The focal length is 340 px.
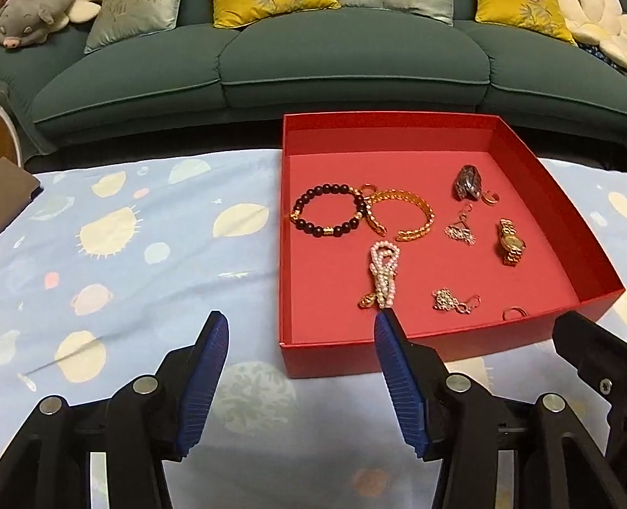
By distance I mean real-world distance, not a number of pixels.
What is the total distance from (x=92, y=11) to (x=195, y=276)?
1406mm

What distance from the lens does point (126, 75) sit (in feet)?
2.43

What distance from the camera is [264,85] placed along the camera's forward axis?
2.462ft

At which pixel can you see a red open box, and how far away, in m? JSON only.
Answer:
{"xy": [300, 130], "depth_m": 0.324}

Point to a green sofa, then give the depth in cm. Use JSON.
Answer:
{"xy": [300, 53], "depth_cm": 71.9}

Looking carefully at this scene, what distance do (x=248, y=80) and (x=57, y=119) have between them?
2.129ft

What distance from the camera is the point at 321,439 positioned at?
17.3 cm

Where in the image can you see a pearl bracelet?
(383, 272)

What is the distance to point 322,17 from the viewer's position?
83.0 cm

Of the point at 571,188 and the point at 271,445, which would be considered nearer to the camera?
the point at 271,445

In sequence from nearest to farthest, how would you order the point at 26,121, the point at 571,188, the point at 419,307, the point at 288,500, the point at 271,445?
the point at 288,500 → the point at 271,445 → the point at 419,307 → the point at 571,188 → the point at 26,121

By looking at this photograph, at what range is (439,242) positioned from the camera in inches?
10.43

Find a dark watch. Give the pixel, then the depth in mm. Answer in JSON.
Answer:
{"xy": [467, 183], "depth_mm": 293}

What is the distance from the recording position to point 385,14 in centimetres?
84.5

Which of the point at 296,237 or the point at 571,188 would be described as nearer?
the point at 296,237

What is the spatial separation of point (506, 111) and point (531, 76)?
0.446 feet

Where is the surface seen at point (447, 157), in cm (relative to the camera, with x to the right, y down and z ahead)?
(14.7, -10.4, 34.1)

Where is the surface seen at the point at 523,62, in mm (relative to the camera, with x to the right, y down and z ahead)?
(583, -512, 688)

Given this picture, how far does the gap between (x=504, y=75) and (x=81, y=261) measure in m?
0.96

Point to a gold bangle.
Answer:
[402, 212]

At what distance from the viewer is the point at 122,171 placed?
35.0cm

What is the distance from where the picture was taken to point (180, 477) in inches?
6.11

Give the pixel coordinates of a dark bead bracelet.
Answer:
[328, 210]
